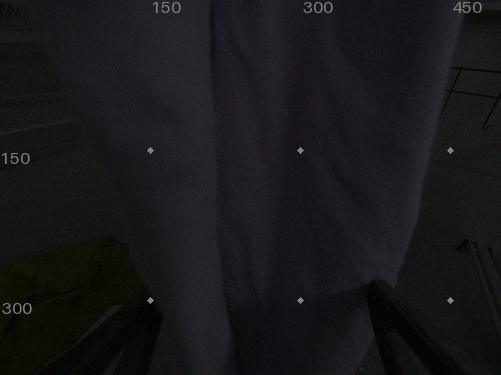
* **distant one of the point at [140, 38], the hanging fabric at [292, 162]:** the hanging fabric at [292, 162]
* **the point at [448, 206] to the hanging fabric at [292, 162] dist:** 67.7 centimeters
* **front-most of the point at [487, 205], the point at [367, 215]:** the point at [367, 215]
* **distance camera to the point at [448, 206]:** 51.8 centimeters
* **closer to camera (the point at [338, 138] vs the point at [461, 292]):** the point at [338, 138]
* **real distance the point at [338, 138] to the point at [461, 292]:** 60.0 centimeters
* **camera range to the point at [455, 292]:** 42.3 centimeters
